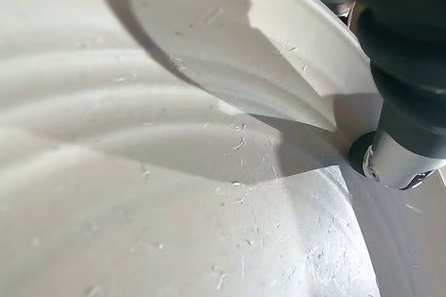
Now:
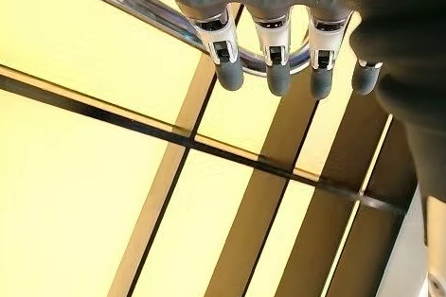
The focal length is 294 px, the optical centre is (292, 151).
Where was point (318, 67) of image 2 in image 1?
moved
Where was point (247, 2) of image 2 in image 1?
moved
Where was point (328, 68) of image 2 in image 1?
moved
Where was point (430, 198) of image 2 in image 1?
on the gripper
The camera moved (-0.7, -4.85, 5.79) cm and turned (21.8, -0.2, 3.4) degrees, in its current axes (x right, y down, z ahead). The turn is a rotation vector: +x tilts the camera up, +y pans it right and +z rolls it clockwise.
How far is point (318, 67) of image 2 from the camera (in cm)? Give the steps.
Match in image 1: it moved, so can't triangulate
Depth by eye ≈ 15.5 cm
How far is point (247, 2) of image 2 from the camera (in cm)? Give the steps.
Match in image 1: it moved, so can't triangulate
Depth by eye ≈ 8.4 cm
